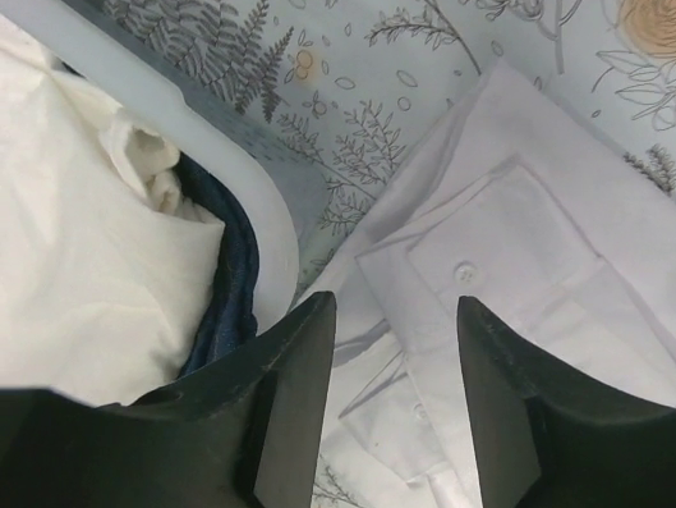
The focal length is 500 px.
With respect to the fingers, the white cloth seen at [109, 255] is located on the left.
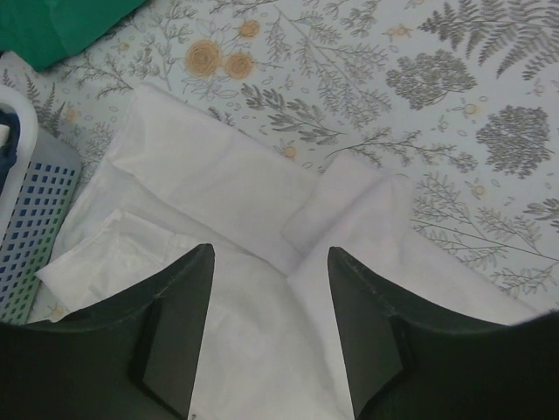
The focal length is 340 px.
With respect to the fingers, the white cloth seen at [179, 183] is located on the left.
